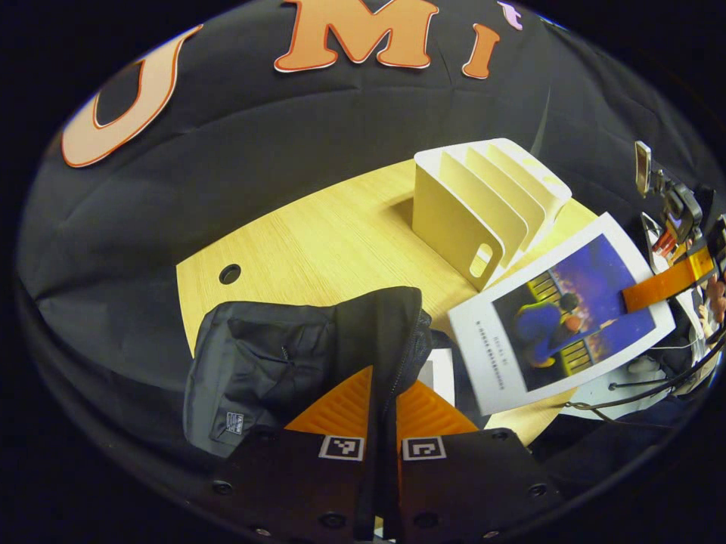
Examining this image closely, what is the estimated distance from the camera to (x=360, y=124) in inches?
18.96

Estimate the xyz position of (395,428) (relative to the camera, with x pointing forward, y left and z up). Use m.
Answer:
(0.079, -0.012, -0.073)

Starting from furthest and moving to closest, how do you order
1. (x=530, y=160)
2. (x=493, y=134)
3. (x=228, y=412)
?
(x=493, y=134), (x=530, y=160), (x=228, y=412)

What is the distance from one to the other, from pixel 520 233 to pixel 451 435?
40.1cm

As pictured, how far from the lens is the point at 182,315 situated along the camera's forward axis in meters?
0.423

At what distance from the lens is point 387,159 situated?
25.02 inches

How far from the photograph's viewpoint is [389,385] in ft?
0.381

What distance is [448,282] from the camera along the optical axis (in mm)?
430

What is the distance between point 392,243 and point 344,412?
439mm

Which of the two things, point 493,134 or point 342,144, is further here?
point 493,134

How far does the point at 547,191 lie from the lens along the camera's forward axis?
39.4 cm

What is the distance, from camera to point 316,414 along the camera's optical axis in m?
0.088

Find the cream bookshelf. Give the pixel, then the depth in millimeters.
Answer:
[493, 193], 358 millimeters

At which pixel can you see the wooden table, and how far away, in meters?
(332, 242), 0.512 meters

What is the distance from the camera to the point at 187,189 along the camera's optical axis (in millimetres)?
380

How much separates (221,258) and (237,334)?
0.280 metres

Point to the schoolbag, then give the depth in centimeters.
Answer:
(287, 354), 31.5 centimeters

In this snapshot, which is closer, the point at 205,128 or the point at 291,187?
the point at 205,128

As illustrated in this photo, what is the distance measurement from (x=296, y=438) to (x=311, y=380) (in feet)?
0.829

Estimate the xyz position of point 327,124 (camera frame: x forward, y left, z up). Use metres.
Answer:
(0.442, 0.083, 0.374)
